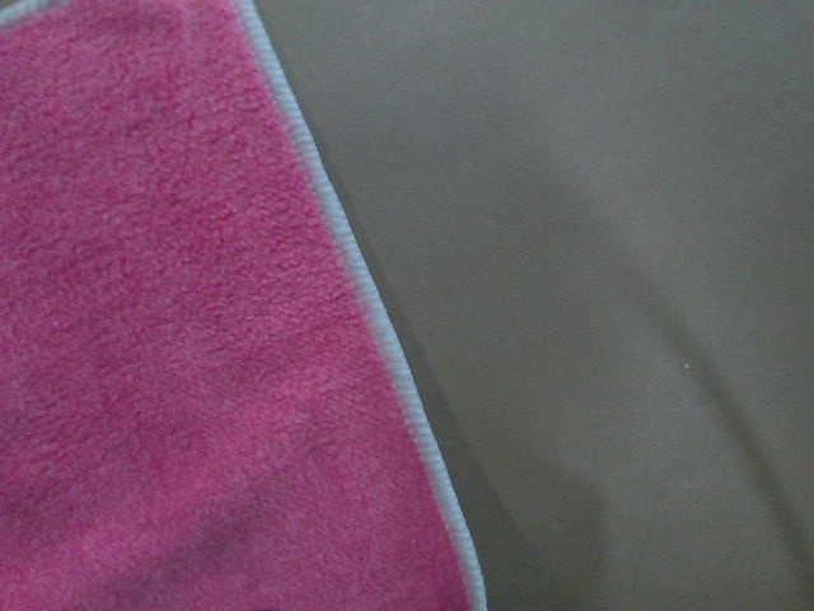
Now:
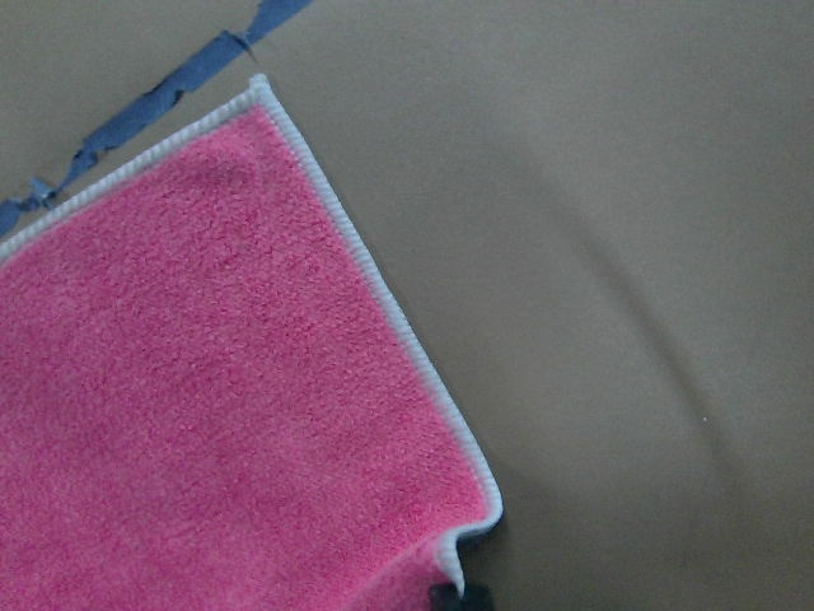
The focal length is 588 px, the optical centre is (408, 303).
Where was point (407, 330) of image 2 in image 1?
[346, 231]
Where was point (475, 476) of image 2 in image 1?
[406, 422]
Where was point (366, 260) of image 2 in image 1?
[306, 141]
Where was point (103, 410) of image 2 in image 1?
out of view
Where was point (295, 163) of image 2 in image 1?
[234, 16]
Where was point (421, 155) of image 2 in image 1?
[386, 27]
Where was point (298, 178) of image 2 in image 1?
[234, 34]
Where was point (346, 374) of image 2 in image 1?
[266, 278]
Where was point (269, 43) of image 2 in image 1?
out of view
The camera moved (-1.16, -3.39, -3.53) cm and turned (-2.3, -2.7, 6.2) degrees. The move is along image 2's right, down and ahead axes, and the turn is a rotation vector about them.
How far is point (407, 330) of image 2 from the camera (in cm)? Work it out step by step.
In image 1: (346, 231)
Lens distortion: small
Without the rotation = (346, 231) rotated by (2.3, 2.7, -6.2) degrees = (365, 213)
Disparity in y = 213 - 330 = -117 px
Pixels from centre = 213 - 303 = -90 px
Depth = (focal length * move down - pixels from centre * move ahead) / disparity = (588 * (-3.39) - (-90) * (-3.53)) / (-117) = (-1993.32 - 317.7) / (-117) = -2311.02 / (-117) = 19.8 cm
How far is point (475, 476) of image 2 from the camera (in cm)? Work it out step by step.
In image 1: (406, 422)
Lens distortion: small
Without the rotation = (406, 422) rotated by (2.3, 2.7, -6.2) degrees = (445, 396)
Disparity in y = 396 - 476 = -80 px
Pixels from centre = 396 - 303 = 93 px
Depth = (focal length * move down - pixels from centre * move ahead) / disparity = (588 * (-3.39) - 93 * (-3.53)) / (-80) = (-1993.32 - (-328.29)) / (-80) = -1665.03 / (-80) = 20.8 cm
